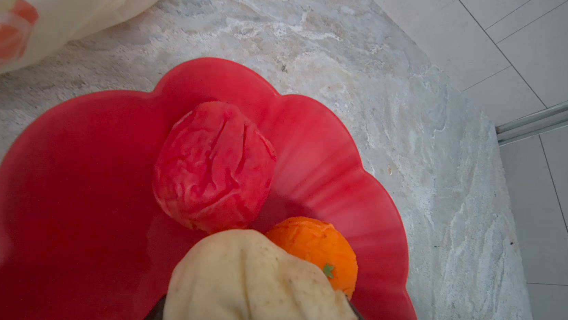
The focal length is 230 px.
Q: Looking at the picture, what's the actual width of the red fruit?
A: Roughly 6.3 cm
Q: So how far away from us is the red fruit in this picture?
A: Roughly 11.8 cm
Q: What depth does the camera see the orange at?
A: Roughly 12.4 cm
